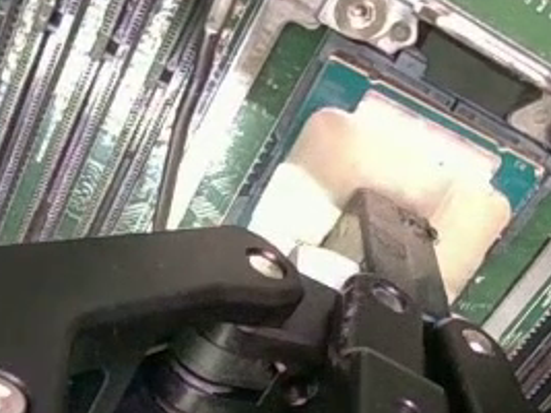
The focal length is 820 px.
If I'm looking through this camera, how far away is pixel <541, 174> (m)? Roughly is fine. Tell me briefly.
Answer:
Around 0.15 m.
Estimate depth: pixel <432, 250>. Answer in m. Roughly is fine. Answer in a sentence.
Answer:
That's 0.15 m.
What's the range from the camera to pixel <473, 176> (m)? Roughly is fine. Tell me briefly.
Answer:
0.15 m from the camera.
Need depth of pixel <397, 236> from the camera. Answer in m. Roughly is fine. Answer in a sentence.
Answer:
I'd say 0.14 m.
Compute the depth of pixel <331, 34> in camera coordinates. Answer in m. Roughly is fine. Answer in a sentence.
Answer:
That's 0.14 m.
